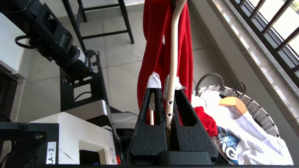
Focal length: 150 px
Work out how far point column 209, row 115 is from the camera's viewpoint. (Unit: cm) 60.8 cm
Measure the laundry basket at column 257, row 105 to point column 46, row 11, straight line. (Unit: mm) 790 mm
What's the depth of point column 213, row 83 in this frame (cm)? 105.9 cm
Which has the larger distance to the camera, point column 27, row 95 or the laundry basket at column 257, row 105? point column 27, row 95
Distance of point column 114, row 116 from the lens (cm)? 73.0 cm
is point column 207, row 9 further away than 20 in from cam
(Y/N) Y
